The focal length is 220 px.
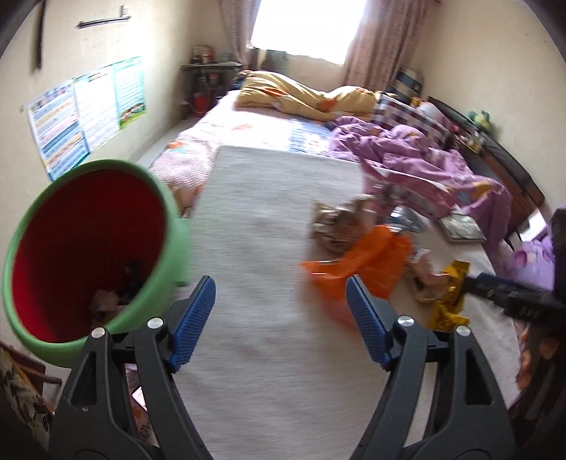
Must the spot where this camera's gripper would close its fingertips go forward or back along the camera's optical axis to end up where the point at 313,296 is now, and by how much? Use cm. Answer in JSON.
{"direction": "forward", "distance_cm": 6.9}

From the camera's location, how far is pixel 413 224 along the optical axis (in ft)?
0.844

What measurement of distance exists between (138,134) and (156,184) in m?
1.939

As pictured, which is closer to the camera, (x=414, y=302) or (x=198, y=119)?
(x=414, y=302)

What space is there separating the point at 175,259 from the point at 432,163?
4.516 ft

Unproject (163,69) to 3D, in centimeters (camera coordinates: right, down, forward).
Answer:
(-118.5, -155.3, 155.7)

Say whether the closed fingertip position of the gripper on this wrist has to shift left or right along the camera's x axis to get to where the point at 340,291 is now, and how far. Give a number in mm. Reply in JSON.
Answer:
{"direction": "right", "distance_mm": 54}

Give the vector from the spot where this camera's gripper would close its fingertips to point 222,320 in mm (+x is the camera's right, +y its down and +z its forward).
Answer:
(-50, 50, 39)

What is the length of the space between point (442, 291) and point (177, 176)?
2.820 ft

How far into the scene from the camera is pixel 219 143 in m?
1.019

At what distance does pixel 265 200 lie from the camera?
0.925 ft

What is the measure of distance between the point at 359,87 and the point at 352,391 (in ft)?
6.609

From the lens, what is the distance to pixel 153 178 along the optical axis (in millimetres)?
203

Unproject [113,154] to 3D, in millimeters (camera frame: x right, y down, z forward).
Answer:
(-1322, -537, 1273)

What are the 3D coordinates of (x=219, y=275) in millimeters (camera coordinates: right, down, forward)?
(-59, 50, 200)

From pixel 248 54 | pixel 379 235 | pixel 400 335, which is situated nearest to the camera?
pixel 400 335

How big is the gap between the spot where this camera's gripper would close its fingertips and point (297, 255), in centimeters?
10.2

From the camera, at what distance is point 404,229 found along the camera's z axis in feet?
0.800

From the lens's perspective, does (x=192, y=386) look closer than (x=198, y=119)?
Yes

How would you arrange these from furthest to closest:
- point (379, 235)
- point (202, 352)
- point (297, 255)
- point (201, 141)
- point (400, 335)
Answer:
1. point (201, 141)
2. point (297, 255)
3. point (379, 235)
4. point (202, 352)
5. point (400, 335)

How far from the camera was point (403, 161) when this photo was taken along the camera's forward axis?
0.929m

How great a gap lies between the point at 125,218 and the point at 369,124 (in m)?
1.431

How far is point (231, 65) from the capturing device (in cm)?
201.6

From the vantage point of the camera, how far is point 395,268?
0.605 feet

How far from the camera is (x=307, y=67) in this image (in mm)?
2195

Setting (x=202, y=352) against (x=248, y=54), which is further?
(x=248, y=54)

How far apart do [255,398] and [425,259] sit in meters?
0.224
